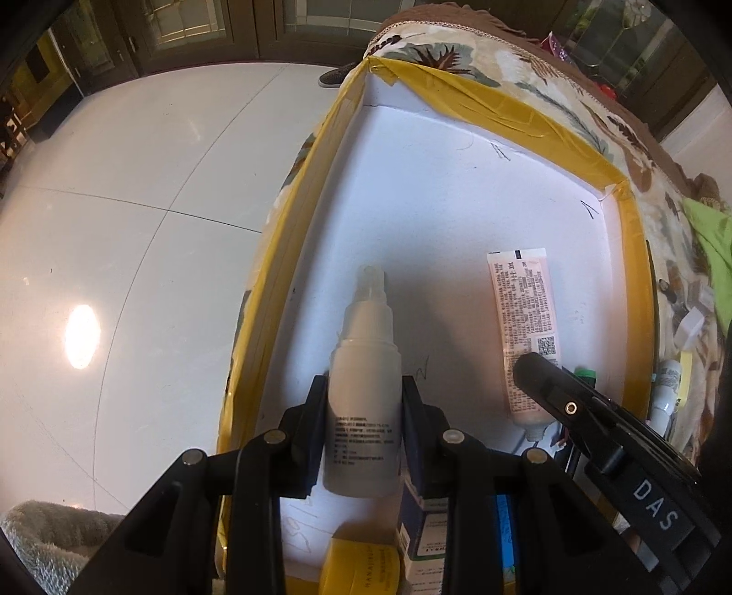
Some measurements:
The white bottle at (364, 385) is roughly 0.027m across.
